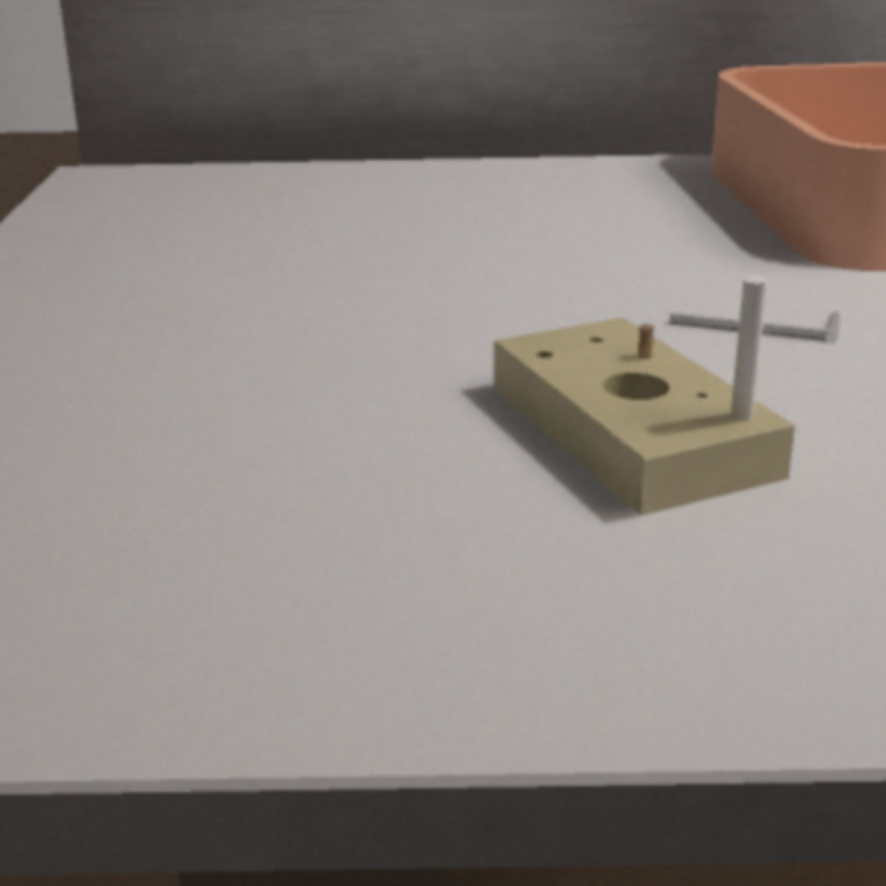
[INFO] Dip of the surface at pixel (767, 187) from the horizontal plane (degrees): 90
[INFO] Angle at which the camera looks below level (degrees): 27
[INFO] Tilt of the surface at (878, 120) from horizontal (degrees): 90
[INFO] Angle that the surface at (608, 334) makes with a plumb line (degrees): 89
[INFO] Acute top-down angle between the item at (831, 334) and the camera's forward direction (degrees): 70
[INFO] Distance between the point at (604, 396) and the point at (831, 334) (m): 0.149
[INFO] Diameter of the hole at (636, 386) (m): 0.024
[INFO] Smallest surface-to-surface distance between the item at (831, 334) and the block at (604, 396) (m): 0.050
